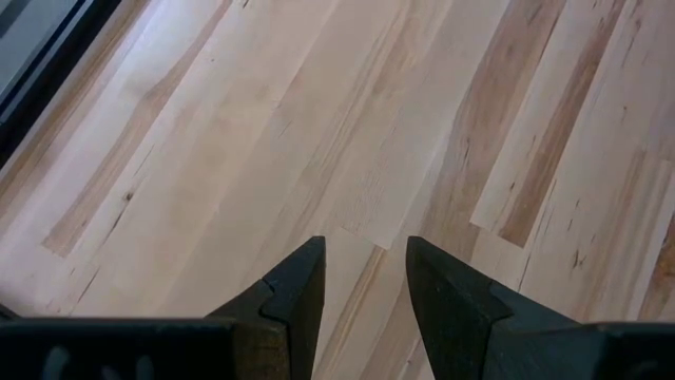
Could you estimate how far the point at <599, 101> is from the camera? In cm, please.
Around 27.4 cm.
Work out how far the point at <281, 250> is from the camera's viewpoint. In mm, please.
Approximately 262 mm.
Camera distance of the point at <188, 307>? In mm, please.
257 mm, roughly.
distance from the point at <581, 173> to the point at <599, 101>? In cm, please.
Best guess: 6.4 cm.
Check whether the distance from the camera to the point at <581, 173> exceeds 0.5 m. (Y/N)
N
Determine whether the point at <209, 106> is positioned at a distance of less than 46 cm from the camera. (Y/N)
Y
